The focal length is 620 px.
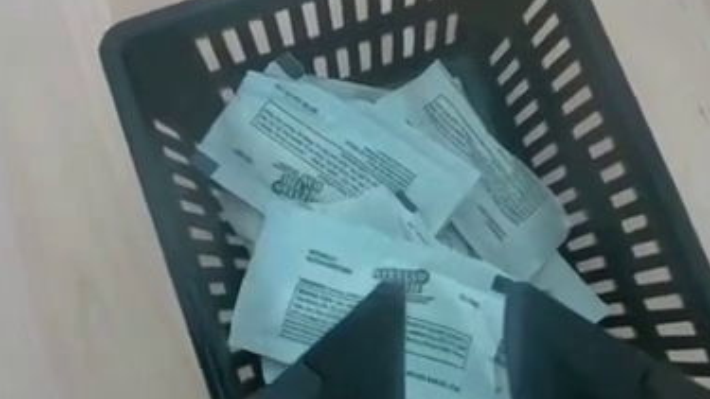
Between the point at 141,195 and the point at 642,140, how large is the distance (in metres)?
0.142

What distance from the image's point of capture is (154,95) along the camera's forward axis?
0.152 metres

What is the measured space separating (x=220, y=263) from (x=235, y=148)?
0.029 m

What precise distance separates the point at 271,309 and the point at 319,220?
23 mm

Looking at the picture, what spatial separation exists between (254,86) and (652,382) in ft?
0.392

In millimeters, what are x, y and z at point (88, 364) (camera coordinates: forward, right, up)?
(182, -78, -48)

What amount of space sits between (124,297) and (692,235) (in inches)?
6.11

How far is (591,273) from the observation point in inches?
6.75

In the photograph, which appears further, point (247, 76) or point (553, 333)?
point (247, 76)

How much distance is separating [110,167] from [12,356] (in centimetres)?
6.2

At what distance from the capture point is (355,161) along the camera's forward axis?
155mm

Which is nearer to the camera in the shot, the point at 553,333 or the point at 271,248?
the point at 553,333

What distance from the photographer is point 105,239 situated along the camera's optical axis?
0.623ft

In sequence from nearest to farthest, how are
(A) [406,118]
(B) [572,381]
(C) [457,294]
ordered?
(B) [572,381] < (C) [457,294] < (A) [406,118]

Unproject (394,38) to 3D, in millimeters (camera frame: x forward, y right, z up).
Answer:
(181, 12, 47)

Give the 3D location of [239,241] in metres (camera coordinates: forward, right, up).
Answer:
(0.166, -0.031, -0.011)

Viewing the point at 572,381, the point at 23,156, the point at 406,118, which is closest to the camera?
the point at 572,381

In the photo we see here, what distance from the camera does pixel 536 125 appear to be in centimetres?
17.8

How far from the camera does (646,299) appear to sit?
152 millimetres

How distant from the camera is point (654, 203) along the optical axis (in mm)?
142

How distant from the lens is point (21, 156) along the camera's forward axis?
0.195 metres

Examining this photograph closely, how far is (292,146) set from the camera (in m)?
0.156

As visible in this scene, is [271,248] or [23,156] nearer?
[271,248]
